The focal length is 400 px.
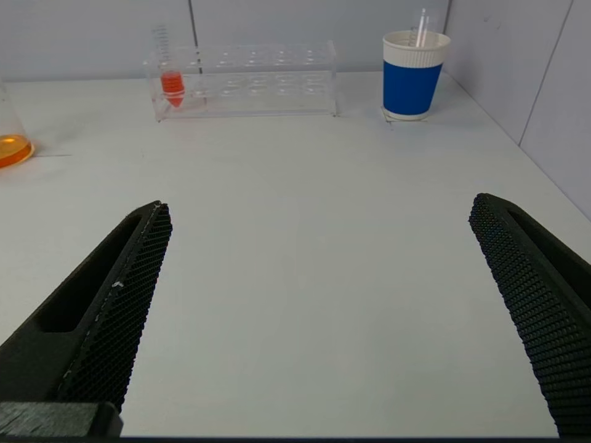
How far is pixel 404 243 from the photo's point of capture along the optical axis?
1.062ft

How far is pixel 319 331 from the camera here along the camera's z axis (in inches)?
10.12

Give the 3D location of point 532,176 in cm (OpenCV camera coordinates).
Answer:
(23.5, -4.5, 39.9)

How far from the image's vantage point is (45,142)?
1.575 ft

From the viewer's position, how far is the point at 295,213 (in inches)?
14.08

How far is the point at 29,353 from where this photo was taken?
71 mm

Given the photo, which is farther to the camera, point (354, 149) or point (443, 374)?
point (354, 149)

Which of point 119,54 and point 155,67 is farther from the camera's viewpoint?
point 119,54

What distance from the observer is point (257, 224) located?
0.35m

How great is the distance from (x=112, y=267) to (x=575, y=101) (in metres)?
0.41

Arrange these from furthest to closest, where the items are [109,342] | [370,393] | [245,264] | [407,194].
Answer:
[407,194]
[245,264]
[370,393]
[109,342]

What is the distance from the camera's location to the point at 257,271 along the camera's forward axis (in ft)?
0.99

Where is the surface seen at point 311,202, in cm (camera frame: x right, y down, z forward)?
(1.4, -1.7, 36.9)

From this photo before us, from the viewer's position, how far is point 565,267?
0.09m

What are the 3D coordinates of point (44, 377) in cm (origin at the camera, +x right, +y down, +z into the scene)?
(-4.3, 2.7, 6.7)

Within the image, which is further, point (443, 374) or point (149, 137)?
point (149, 137)

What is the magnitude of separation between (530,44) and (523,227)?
41.2 centimetres

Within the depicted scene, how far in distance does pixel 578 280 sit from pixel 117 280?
101 millimetres

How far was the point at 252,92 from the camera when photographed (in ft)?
1.76

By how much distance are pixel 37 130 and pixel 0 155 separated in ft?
0.30

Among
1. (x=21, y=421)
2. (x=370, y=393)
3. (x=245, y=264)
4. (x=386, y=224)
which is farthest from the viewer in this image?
(x=386, y=224)

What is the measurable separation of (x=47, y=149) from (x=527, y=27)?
1.808 ft

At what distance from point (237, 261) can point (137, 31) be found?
0.51m
